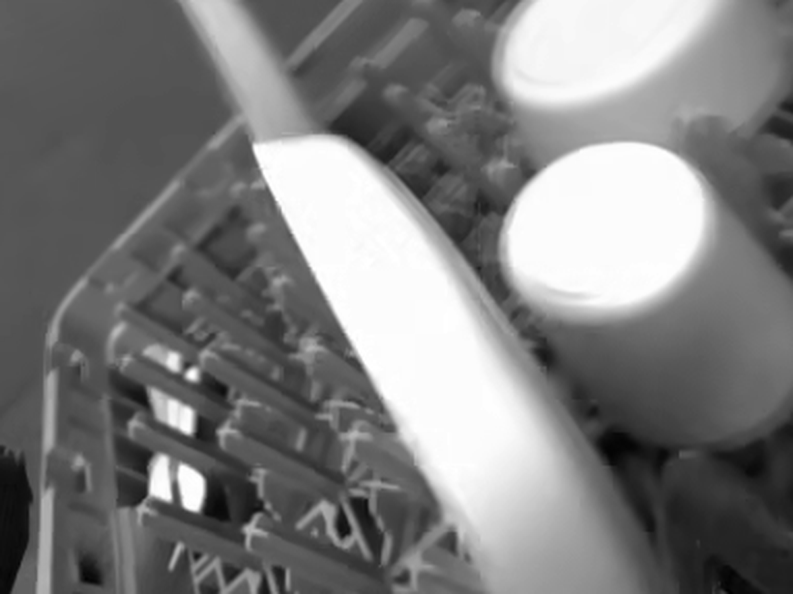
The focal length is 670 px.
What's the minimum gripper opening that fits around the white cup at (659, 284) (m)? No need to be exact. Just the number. 0.06
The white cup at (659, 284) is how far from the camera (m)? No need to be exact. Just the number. 0.17
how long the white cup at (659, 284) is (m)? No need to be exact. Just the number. 0.10
